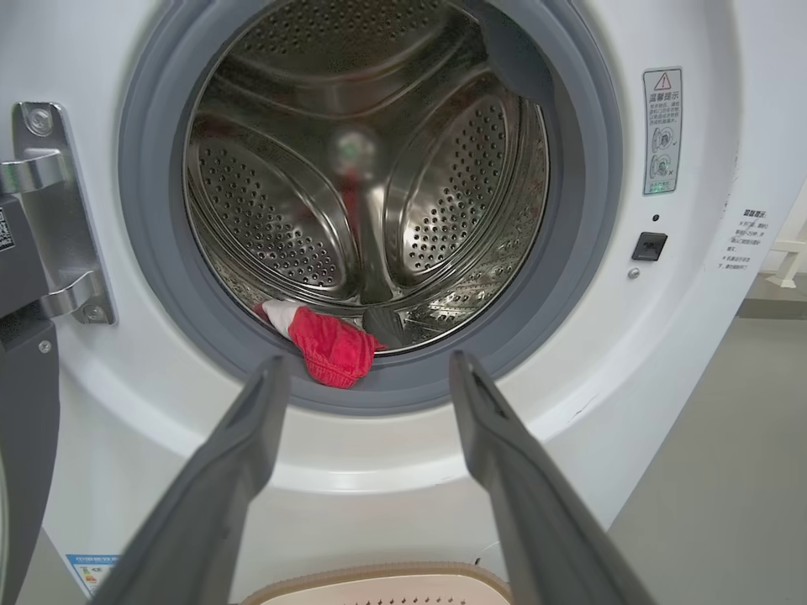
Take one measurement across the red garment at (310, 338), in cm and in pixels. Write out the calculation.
Real span ≈ 11.8 cm
Endpoints: (256, 306), (367, 372)
Apparent span = √((367 - 256)² + (372 - 306)²) = 129 px
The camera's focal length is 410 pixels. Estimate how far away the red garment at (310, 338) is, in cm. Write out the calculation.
Depth = focal length · real span / apparent span = 410 · 11.8 / 129 = 37.5 cm
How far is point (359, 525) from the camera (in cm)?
39.3
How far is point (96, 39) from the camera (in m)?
0.195
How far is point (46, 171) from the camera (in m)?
0.207
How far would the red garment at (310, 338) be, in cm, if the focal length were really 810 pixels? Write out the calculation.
Depth = focal length · real span / apparent span = 810 · 11.8 / 129 = 74.1 cm
